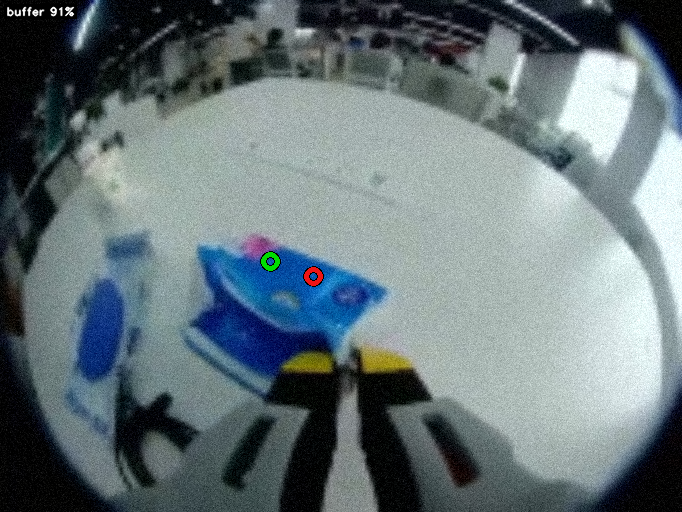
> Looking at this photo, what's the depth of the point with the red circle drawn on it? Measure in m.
The depth is 0.122 metres.
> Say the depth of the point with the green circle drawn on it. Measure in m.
It's 0.130 metres away.
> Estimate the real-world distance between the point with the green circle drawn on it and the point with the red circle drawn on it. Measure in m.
Around 0.030 metres, point to point.
